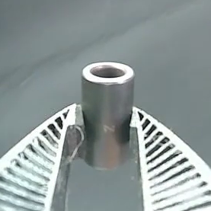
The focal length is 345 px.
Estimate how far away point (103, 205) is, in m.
0.30
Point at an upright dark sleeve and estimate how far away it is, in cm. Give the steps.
Pixel: (108, 93)
Edge pixels: (105, 168), (108, 62)
Span in pixels = sqrt((108 - 105)^2 + (168 - 62)^2) = 106 px
Actual span: about 4.1 cm
Distance = focal length * actual span / span in pixels = 345 * 4.1 / 106 = 13.3 cm
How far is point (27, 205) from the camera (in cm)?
8.6
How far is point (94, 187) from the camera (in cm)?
30.6
